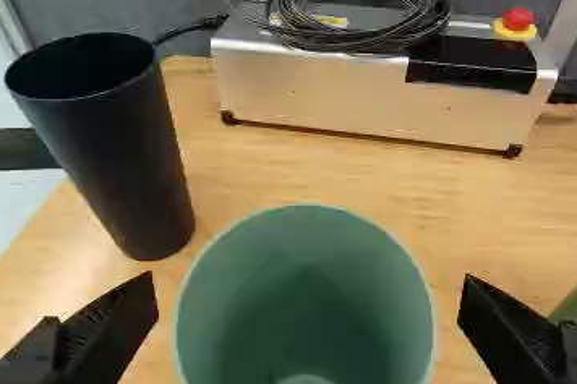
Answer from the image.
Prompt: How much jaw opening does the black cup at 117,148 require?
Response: About 0.078 m.

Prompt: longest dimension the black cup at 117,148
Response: About 0.176 m.

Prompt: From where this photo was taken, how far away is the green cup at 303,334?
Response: About 0.225 m.

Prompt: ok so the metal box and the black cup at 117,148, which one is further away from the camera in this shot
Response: The metal box.

